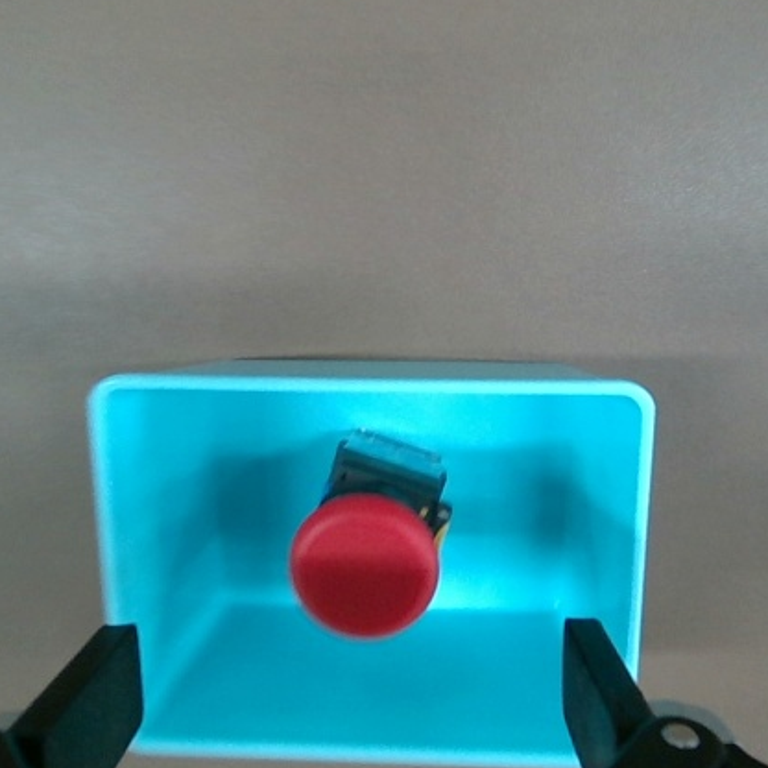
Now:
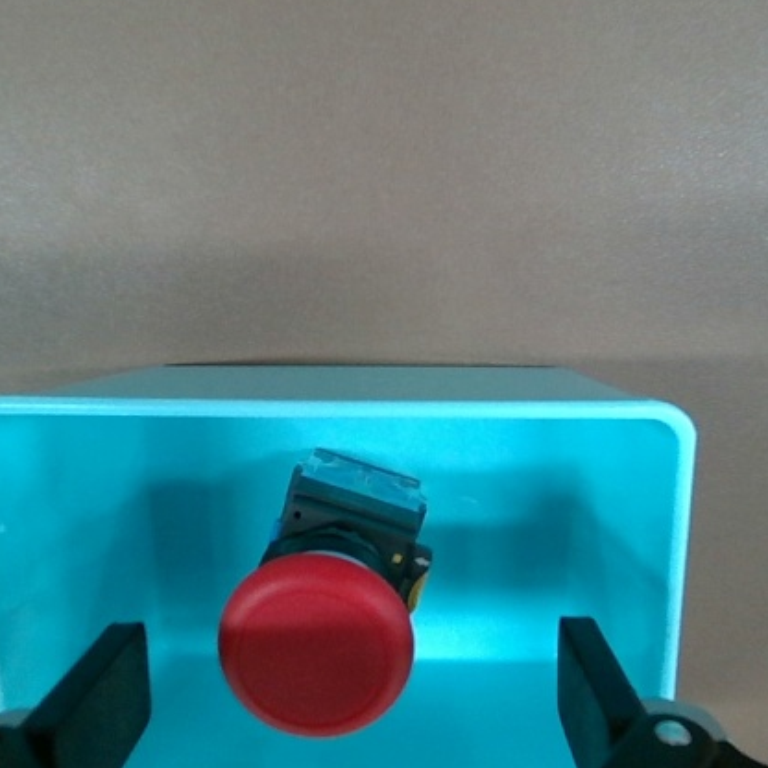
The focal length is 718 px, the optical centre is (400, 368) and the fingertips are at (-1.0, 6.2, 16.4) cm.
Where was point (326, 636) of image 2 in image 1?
[372, 558]
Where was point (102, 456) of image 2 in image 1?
[186, 430]
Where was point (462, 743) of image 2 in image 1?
[473, 669]
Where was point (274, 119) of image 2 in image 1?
[324, 159]
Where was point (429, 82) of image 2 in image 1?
[451, 130]
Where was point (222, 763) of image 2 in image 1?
[278, 680]
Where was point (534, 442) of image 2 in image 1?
[532, 423]
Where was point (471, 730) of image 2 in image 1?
[481, 660]
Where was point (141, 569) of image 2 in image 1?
[209, 527]
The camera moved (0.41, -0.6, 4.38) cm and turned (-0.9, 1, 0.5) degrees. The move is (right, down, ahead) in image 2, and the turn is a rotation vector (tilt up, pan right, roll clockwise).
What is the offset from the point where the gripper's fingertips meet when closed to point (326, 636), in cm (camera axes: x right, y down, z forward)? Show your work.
In image 1: (372, 558)
Lens distortion: small
Corrected for the turn = (372, 558) rotated by (0.9, -1, -0.5) degrees = (361, 546)
Disparity in y = 546 - 636 = -90 px
Pixels from centre = 546 - 368 = 178 px
Depth = (focal length * move down - pixels from centre * move ahead) / disparity = (718 * (-0.6) - 178 * 4.38) / (-90) = (-430.8 - 779.64) / (-90) = -1210.44 / (-90) = 13.4 cm
Right of the camera = (x - centre x) * depth / focal length = (326 - 400) * 13.4 / 718 = -1.4 cm
Down from the camera = (y - centre y) * depth / focal length = (636 - 368) * 13.4 / 718 = 5.0 cm
From the fingertips = (right, down, depth) - fingertips = (-1.4, 5.0, 13.4) - (-1.0, 6.2, 16.4) = (-0.4, -1.2, -3.0) cm
Is that point where the fingertips would close? maybe
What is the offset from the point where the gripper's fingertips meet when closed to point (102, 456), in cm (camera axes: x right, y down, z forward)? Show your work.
In image 1: (186, 430)
Lens distortion: small
Corrected for the turn = (186, 430) rotated by (0.9, -1, -0.5) degrees = (173, 421)
Disparity in x = 173 - 102 = 71 px
Pixels from centre = 173 - 400 = -227 px
Depth = (focal length * move right - pixels from centre * move ahead) / disparity = (718 * 0.41 - (-227) * 4.38) / 71 = (294.38 - (-994.26)) / 71 = 1288.64 / 71 = 18.1 cm
Right of the camera = (x - centre x) * depth / focal length = (102 - 400) * 18.1 / 718 = -7.5 cm
Down from the camera = (y - centre y) * depth / focal length = (456 - 368) * 18.1 / 718 = 2.2 cm
From the fingertips = (right, down, depth) - fingertips = (-7.5, 2.2, 18.1) - (-1.0, 6.2, 16.4) = (-6.5, -4.0, 1.7) cm
Is that point where the fingertips would close? no
